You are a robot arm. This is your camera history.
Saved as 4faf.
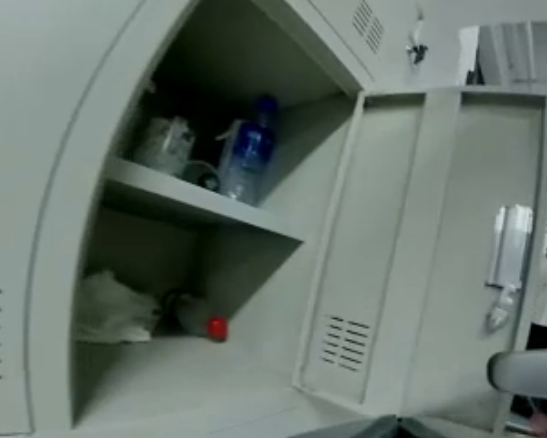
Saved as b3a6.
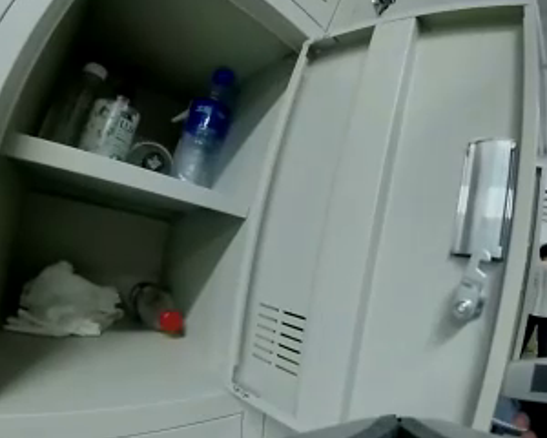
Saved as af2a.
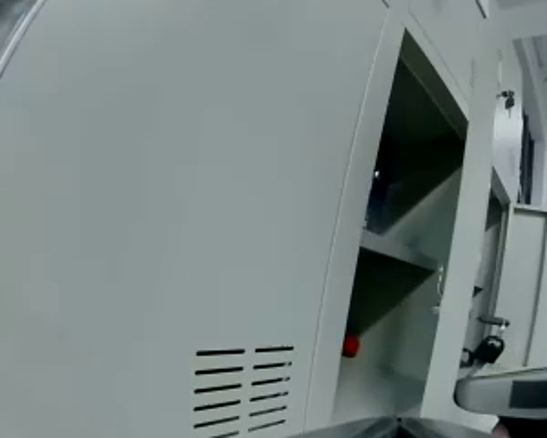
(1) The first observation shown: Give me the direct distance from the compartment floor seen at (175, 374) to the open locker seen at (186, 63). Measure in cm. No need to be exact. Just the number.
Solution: 45
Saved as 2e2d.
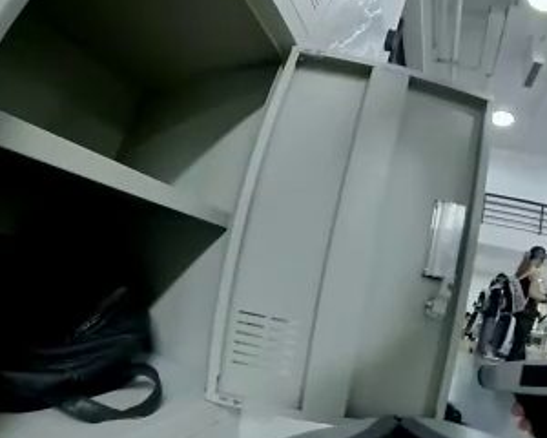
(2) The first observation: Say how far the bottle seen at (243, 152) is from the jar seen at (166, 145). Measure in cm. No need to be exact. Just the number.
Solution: 14
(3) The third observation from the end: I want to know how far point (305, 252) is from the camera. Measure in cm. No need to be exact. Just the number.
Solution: 26
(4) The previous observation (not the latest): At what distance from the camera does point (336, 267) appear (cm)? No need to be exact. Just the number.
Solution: 20
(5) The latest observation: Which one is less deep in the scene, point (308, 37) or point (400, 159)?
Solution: point (400, 159)
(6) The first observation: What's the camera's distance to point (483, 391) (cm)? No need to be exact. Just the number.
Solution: 18
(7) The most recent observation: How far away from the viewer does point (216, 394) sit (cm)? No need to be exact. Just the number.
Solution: 25
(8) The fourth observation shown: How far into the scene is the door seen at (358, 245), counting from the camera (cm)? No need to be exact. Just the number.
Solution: 24
